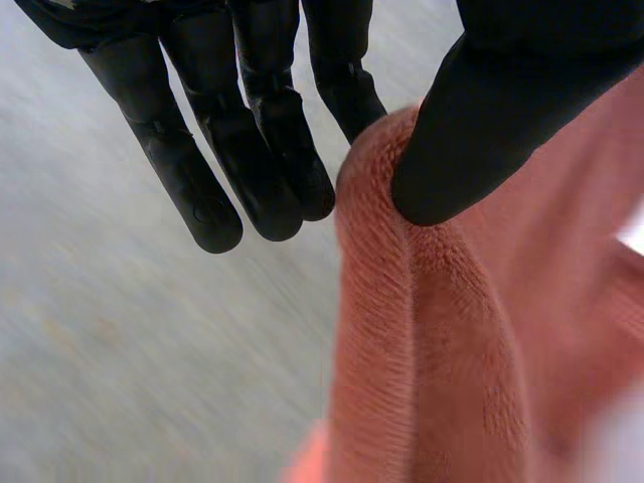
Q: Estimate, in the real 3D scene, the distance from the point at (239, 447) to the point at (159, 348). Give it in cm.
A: 19.9 cm
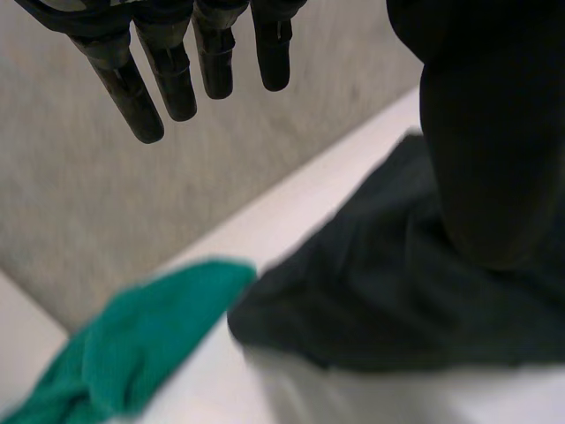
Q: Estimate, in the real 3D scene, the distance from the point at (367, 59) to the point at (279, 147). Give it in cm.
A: 28.2 cm
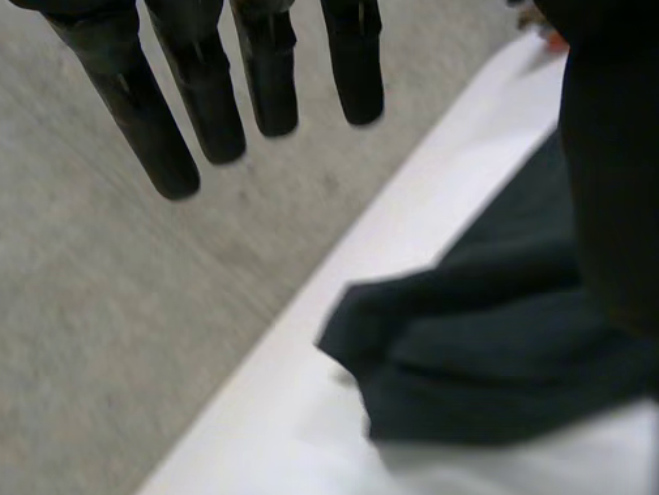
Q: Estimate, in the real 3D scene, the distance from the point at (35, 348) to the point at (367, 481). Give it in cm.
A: 45.6 cm
